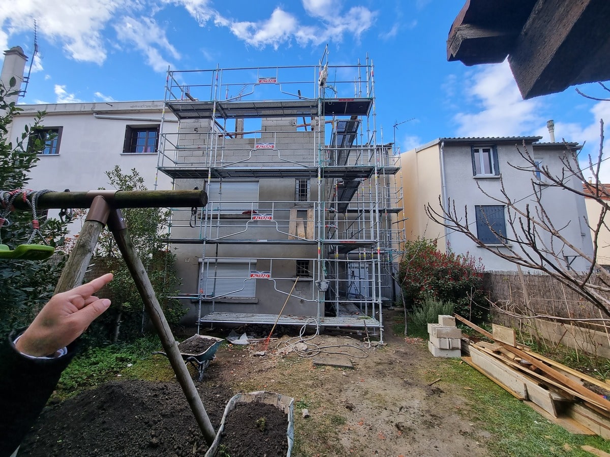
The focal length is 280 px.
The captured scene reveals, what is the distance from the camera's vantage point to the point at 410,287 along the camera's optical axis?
10.2 m

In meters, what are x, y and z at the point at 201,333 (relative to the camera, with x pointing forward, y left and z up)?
(8.28, 3.12, -3.15)

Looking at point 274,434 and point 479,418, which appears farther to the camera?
point 479,418

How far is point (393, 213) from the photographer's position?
14062 mm

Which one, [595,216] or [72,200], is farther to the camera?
[595,216]

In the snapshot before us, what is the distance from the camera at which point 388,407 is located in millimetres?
4492

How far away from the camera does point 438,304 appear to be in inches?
336

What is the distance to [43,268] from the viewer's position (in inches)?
129

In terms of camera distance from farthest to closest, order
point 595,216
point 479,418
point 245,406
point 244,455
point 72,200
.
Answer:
point 595,216 > point 479,418 > point 245,406 > point 244,455 > point 72,200

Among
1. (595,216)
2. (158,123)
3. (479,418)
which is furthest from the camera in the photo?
(595,216)

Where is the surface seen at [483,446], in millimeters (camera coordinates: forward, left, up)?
(3574, -2307, -2827)

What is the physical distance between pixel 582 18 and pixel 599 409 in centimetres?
529

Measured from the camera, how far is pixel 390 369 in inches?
237

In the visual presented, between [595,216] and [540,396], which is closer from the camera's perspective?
[540,396]

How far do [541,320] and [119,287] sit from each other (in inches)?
404

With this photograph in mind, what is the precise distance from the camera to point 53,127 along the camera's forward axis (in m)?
12.8

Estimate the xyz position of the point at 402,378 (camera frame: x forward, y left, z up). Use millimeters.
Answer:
(5578, -1978, -3036)

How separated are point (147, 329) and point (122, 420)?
15.8 feet

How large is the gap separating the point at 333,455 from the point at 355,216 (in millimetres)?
10611

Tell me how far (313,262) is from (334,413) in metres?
4.82

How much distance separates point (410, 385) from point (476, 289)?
19.0 feet

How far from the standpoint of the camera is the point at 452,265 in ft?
31.8

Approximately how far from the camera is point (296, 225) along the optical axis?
29.1ft
